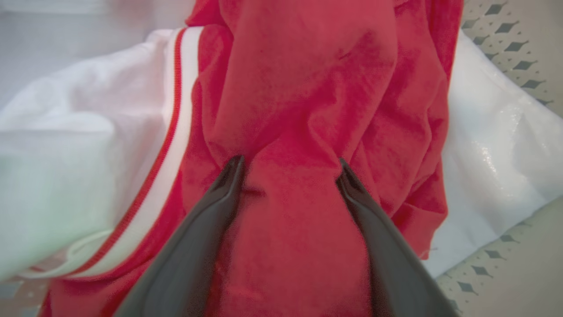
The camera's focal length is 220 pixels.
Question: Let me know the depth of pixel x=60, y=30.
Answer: 6.6 centimetres

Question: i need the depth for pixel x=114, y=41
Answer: 7.8 centimetres

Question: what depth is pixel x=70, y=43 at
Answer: 6.9 centimetres

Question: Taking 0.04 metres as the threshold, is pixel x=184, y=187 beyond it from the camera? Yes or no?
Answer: yes

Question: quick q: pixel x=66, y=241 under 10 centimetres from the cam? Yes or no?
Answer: yes

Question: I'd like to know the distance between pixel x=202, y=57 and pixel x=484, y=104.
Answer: 15.8 centimetres

